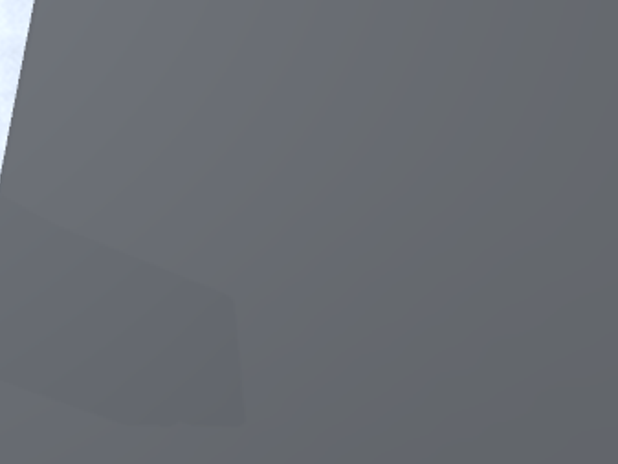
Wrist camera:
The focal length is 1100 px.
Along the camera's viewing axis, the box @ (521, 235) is 4.8 inches out.
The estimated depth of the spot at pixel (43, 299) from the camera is 5.1 inches.
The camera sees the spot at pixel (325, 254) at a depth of 4.9 inches.
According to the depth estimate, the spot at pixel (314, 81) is 4.7 inches from the camera.
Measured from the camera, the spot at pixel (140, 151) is 4.9 inches away.
